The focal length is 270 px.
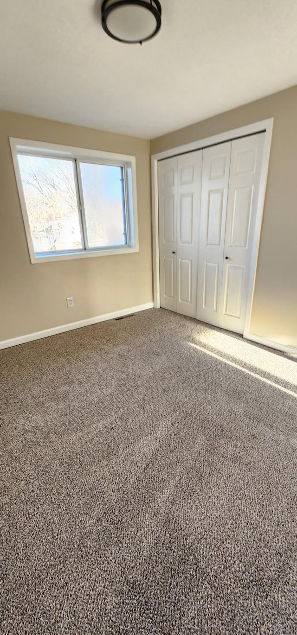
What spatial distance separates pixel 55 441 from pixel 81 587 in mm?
824

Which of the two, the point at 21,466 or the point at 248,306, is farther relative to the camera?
the point at 248,306

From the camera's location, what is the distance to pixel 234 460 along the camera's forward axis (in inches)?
62.2

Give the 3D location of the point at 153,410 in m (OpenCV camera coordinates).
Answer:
(0.04, 0.70, 2.01)

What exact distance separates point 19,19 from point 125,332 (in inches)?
106

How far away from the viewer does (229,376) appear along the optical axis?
7.86ft

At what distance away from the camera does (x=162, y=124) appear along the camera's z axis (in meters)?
3.01

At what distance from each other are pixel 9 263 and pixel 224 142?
8.64 ft

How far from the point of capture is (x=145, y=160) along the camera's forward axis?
362cm

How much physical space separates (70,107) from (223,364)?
9.26 ft

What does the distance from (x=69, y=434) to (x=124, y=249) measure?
8.67 feet

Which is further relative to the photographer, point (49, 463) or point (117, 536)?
point (49, 463)

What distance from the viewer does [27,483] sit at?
1.48 meters

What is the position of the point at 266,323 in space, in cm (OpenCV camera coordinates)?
(129, 6, 290)

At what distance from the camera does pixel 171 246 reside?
3.76m

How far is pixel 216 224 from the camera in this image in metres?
3.10

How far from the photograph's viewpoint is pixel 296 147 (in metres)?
2.31

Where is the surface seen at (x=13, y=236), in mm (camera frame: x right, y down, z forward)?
(-1437, -861, 2824)

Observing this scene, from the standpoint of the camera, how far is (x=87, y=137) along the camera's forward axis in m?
3.08

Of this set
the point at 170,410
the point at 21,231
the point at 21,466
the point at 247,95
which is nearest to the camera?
the point at 21,466

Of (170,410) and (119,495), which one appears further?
(170,410)

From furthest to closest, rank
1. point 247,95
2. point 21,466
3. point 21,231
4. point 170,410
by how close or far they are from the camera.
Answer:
point 21,231, point 247,95, point 170,410, point 21,466

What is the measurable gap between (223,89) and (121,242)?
2.11 metres
